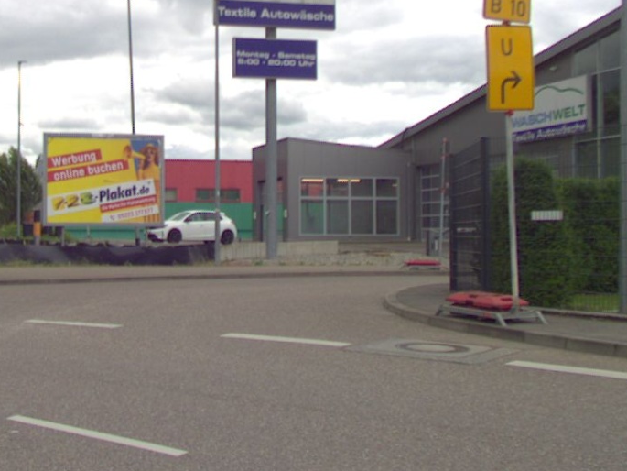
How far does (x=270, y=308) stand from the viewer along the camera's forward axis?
1282cm

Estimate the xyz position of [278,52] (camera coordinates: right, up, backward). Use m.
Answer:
(-1.13, 5.57, -28.94)

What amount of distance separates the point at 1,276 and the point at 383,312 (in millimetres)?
11945

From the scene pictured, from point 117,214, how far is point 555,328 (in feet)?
64.9

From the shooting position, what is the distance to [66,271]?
2338 centimetres

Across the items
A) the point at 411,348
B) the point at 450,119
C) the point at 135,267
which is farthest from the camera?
the point at 450,119

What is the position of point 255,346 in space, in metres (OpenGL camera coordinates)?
(-0.60, -1.09, -9.32)

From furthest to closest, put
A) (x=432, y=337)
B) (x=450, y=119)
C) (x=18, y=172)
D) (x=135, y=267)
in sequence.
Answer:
(x=18, y=172), (x=450, y=119), (x=135, y=267), (x=432, y=337)

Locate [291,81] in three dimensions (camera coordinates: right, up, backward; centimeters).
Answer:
(-75, 472, -2908)

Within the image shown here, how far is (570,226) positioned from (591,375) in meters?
4.41

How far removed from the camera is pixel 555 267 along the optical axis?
11902 mm

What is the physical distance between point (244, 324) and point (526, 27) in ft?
14.5

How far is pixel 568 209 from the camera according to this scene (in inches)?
448

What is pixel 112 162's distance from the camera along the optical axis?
1093 inches

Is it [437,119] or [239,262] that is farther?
[437,119]

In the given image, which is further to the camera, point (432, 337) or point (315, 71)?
point (315, 71)

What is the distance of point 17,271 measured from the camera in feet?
75.5

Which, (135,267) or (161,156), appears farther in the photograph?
(161,156)

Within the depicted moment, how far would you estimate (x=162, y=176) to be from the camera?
28.3 metres

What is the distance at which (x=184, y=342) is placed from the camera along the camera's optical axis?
9637mm

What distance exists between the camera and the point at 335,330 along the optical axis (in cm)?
1048

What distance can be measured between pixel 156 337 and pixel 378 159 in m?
43.0

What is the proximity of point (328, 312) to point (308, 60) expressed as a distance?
18067mm
